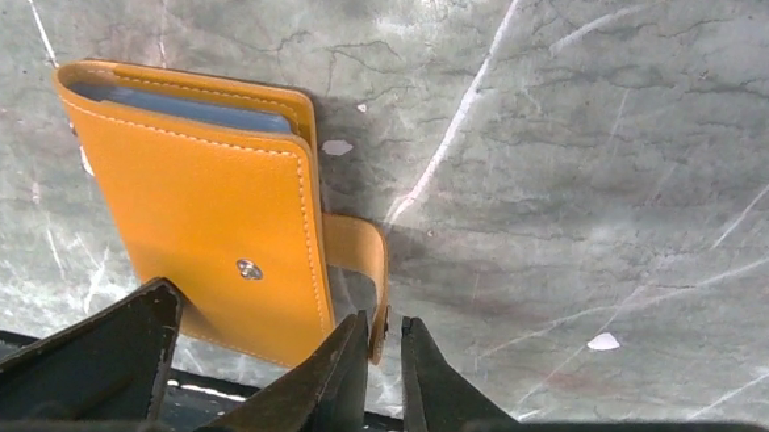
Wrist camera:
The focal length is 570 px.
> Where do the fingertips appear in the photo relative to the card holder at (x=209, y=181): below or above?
below
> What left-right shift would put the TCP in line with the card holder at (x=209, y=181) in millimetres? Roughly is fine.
left by 46mm
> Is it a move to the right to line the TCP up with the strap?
no
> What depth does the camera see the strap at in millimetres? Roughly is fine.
about 178mm
